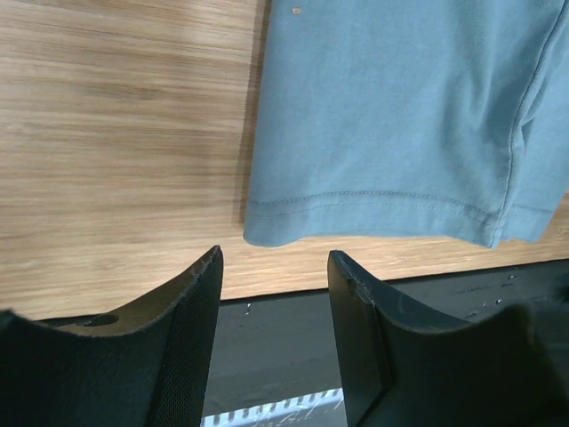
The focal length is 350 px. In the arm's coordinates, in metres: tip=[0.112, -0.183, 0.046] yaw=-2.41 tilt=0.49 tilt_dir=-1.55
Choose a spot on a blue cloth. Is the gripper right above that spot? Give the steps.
Blue cloth: pixel (413, 119)
Where the gripper would land: (261, 230)
Error right in the image ≈ 0.088 m
Error up in the image ≈ 0.044 m
Image right, in the arm's axes = (cos(yaw), sin(yaw)) = (cos(-2.41), sin(-2.41)) = (-0.744, -0.668)
Image up, in the arm's axes = (-sin(yaw), cos(yaw)) = (0.668, -0.744)
Move = error right · image right + error up · image up = 0.088 · (-0.744, -0.668) + 0.044 · (0.668, -0.744) = (-0.036, -0.092) m
Target = tip + move = (0.112, -0.183) + (-0.036, -0.092) = (0.076, -0.275) m
Length of the move = √((-0.036)² + (-0.092)²) = 0.099 m
Lined up (within 0.02 m)? 0.099 ≥ 0.02, so no
